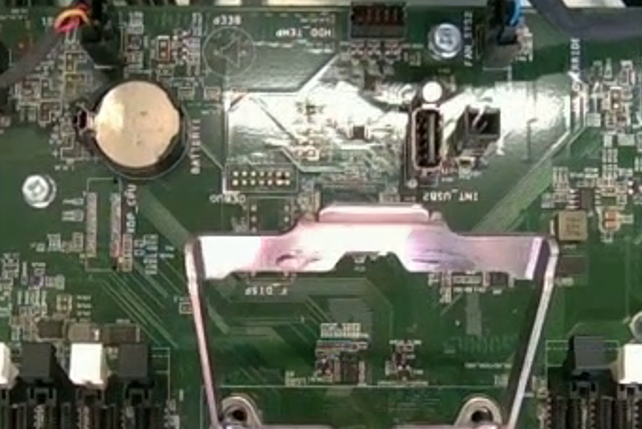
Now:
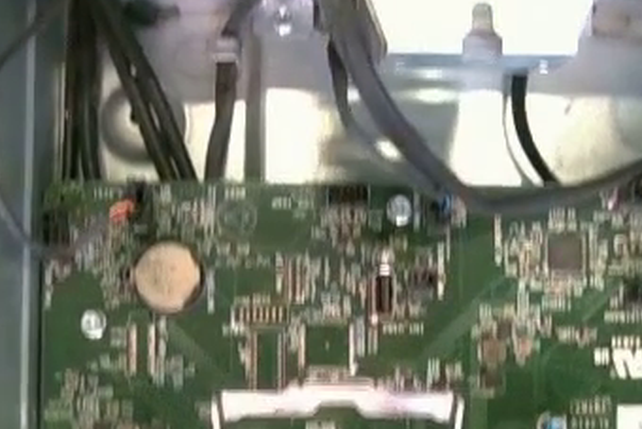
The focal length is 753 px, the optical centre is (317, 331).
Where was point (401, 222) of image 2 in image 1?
[447, 57]
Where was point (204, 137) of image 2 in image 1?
out of view
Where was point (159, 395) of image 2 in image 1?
[126, 286]
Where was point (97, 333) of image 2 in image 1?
[43, 204]
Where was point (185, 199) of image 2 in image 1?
[163, 30]
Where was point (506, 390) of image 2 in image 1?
[590, 278]
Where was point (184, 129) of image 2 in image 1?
out of view
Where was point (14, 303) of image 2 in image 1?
out of view
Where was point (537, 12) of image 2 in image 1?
out of view
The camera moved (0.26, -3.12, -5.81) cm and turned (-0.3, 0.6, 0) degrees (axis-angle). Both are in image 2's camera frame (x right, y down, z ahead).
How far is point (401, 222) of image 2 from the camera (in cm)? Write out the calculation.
Match in image 1: (447, 57)
Lens distortion: small
Corrected for the turn = (447, 57) rotated by (0.3, -0.6, 0) degrees = (439, 53)
Shift in y = 53 - 222 = -169 px
Pixels from centre = 53 - 331 = -278 px
Depth = (focal length * move down - pixels from centre * move ahead) / shift = (753 * (-3.12) - (-278) * (-5.81)) / (-169) = (-2349.36 - 1615.18) / (-169) = -3964.54 / (-169) = 23.5 cm
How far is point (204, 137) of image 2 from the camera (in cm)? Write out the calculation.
Match in image 1: out of view, so can't triangulate
Depth by eye: about 25.0 cm
